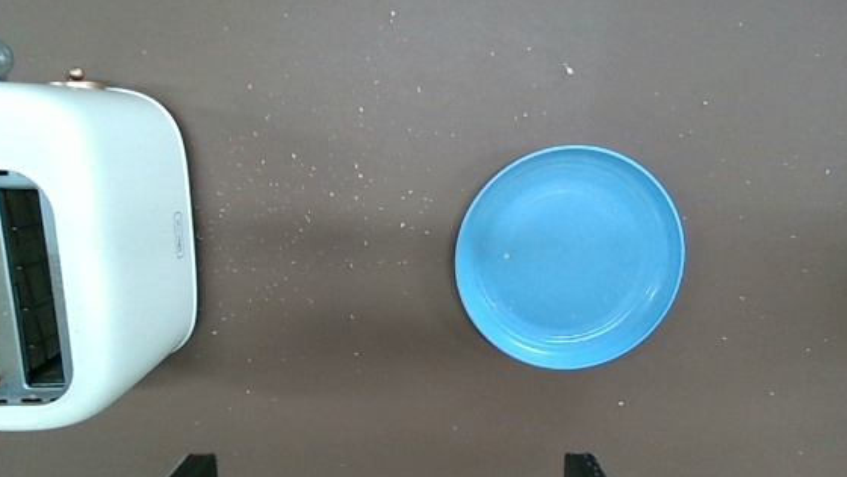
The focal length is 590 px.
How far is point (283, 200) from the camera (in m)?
0.510
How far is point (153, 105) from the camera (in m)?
0.469
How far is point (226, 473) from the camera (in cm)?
56.3
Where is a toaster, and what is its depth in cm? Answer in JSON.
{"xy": [70, 177], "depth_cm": 34.5}
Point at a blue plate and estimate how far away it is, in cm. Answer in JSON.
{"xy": [570, 238], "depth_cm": 51.7}
